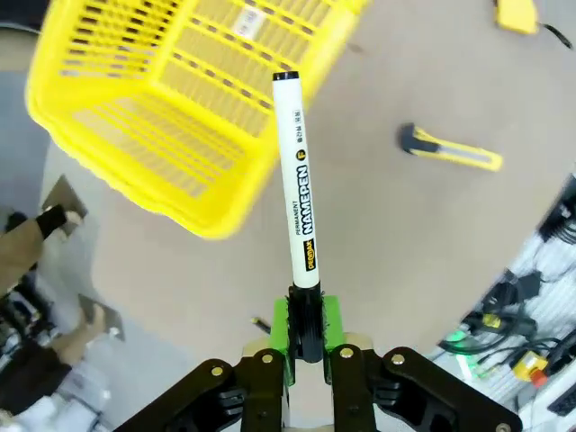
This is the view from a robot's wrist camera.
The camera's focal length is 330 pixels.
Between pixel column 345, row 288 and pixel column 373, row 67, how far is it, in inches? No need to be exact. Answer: Just about 12 inches.
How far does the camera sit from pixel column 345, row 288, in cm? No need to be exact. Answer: That's 47 centimetres.
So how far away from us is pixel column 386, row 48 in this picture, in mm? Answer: I'd estimate 346 millimetres.
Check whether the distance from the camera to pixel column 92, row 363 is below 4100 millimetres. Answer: Yes.
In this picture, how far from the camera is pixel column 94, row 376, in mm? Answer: Close to 2231 millimetres.
